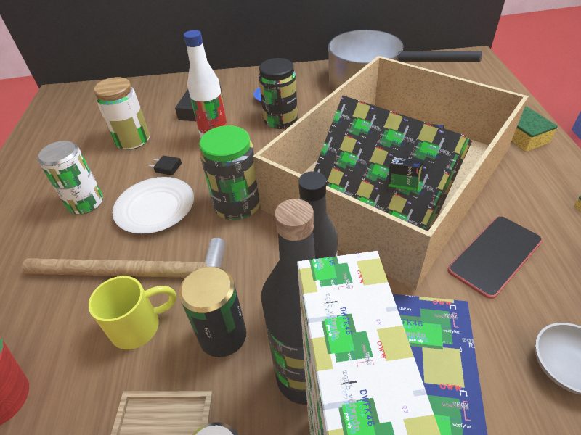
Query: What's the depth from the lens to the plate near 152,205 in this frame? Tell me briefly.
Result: 0.782 m from the camera.
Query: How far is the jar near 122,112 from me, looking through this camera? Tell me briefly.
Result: About 0.843 m from the camera.
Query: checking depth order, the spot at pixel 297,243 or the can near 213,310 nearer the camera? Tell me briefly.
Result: The spot at pixel 297,243 is the nearer one.
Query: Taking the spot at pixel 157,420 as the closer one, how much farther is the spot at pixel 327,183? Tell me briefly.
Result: Close to 0.206 m.
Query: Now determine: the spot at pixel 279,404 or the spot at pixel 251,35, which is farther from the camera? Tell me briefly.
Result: The spot at pixel 251,35, I'd say.
